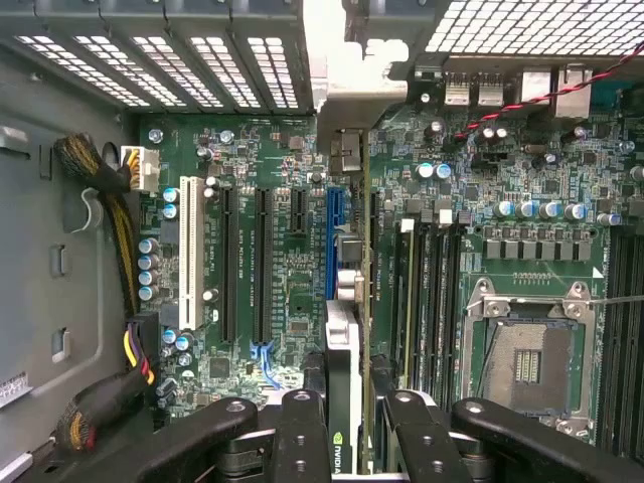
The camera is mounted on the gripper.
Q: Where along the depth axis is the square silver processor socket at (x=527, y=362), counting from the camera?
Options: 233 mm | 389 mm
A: 233 mm
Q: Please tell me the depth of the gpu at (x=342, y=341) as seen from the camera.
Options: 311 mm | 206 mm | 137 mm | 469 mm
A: 137 mm
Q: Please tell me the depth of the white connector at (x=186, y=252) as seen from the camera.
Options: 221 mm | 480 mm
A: 221 mm
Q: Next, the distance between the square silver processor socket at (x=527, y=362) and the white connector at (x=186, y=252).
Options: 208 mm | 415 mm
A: 208 mm
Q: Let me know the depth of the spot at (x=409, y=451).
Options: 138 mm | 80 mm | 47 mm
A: 80 mm
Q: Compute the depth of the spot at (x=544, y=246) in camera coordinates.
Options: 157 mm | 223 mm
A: 223 mm
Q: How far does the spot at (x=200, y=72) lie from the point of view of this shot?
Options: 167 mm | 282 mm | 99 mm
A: 167 mm
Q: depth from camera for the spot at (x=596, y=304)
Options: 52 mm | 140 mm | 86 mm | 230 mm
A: 230 mm
